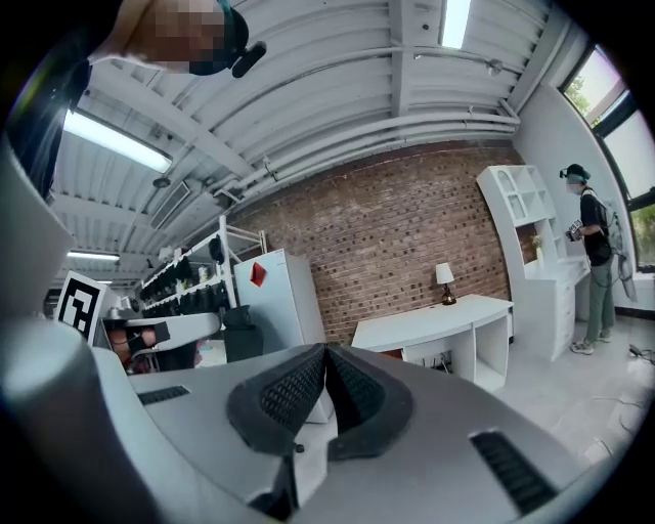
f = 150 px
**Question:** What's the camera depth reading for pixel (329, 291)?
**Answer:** 1.60 metres

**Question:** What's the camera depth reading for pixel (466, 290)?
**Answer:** 1.24 metres

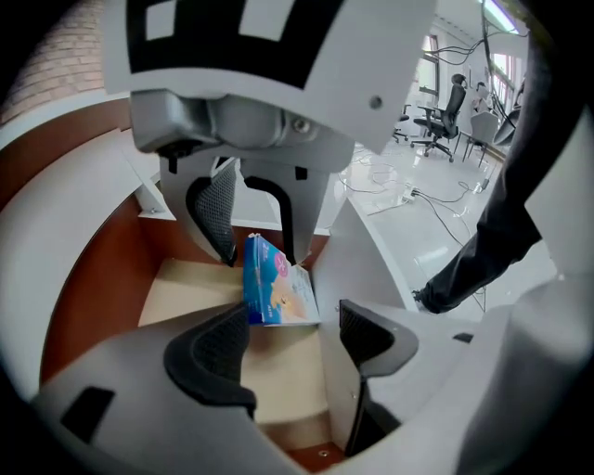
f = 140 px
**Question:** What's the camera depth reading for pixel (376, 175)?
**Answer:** 1.06 metres

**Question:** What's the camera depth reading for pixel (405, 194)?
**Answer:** 0.82 metres

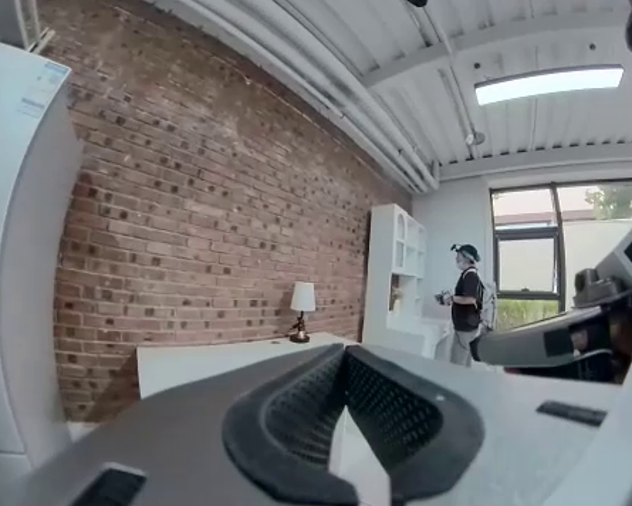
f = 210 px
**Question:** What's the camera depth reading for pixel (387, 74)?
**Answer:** 1.31 metres

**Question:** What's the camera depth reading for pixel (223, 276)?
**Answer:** 1.12 metres

